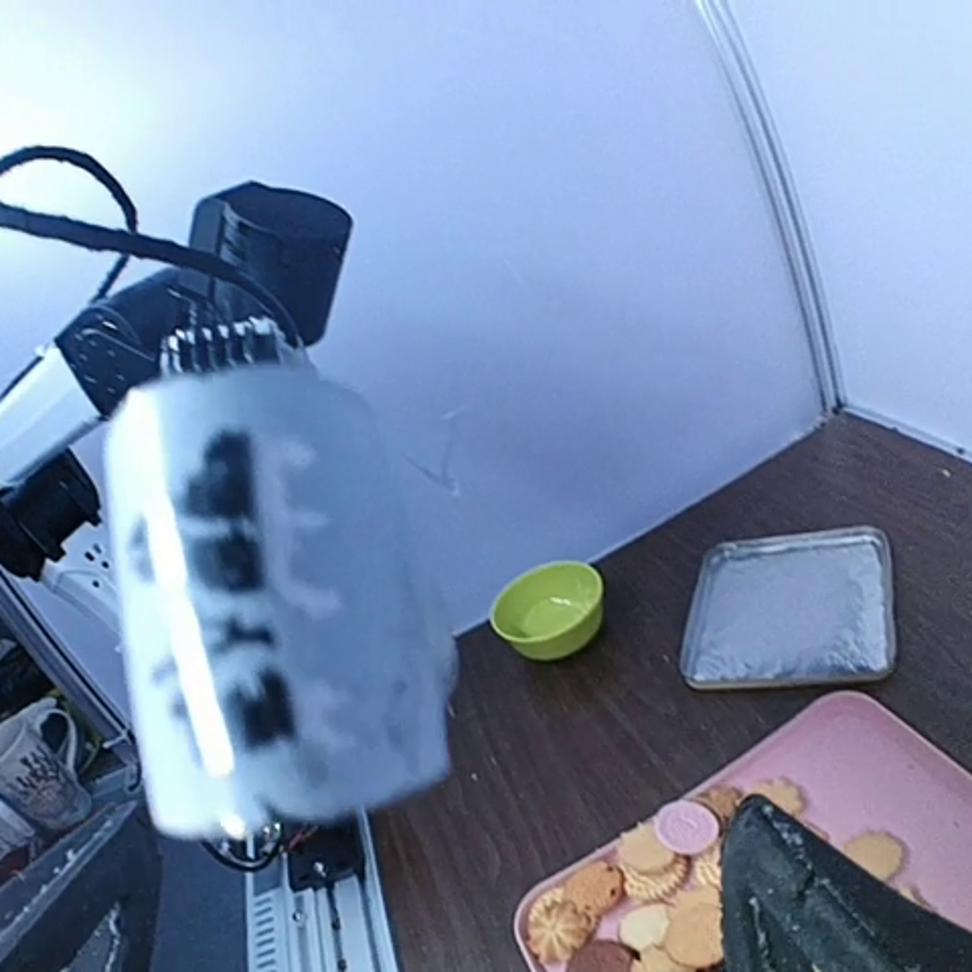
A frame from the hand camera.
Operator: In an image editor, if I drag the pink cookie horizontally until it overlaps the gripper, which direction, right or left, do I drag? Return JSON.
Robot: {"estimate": "left"}
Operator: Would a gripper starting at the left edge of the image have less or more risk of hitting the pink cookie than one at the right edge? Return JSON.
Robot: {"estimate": "less"}
